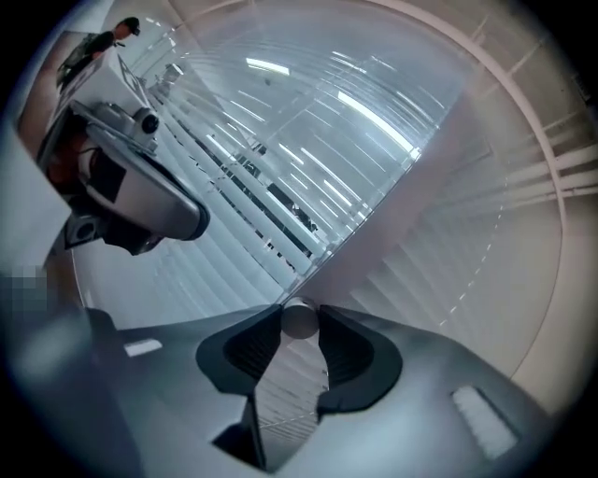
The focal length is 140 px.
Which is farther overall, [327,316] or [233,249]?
[233,249]

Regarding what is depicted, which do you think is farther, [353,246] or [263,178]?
[263,178]

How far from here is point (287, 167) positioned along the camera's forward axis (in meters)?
0.147

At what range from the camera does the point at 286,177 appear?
5.78 inches

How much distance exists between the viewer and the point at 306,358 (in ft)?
0.411

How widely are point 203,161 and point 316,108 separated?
0.165 m

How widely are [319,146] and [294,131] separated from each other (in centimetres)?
3.7

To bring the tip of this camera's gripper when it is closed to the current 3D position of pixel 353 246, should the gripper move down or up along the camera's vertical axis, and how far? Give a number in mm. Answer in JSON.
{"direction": "up", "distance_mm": 44}

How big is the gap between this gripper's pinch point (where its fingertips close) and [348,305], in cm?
6.2

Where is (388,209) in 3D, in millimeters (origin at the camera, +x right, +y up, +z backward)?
(71, 21, -103)

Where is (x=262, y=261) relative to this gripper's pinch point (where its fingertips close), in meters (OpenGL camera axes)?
(-0.034, 0.025, -0.039)

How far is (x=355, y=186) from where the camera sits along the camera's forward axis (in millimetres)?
139

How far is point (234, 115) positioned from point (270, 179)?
0.414ft

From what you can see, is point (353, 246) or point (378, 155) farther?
point (378, 155)

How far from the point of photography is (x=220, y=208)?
152mm

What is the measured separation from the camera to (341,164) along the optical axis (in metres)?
0.141

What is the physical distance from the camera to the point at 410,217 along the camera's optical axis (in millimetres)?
102

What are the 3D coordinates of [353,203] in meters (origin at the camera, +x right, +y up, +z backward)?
(0.055, 0.033, -0.139)

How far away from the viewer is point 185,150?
0.528ft

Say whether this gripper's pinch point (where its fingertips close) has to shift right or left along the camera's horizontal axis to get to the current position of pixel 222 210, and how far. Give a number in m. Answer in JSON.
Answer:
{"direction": "left", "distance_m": 0.083}

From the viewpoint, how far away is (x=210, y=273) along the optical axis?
14.9 cm

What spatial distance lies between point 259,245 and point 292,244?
0.036 meters

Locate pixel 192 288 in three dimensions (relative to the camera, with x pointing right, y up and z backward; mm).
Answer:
(-139, -68, -149)

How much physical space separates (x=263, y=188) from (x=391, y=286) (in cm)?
17.3

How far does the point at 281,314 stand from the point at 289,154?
0.522ft
